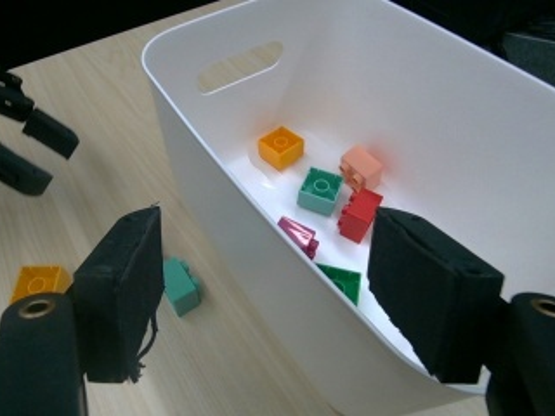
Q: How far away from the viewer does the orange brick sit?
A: Around 35.4 cm.
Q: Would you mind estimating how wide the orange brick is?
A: About 3.9 cm, judging by the image.
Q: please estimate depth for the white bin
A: It's about 27.7 cm away.
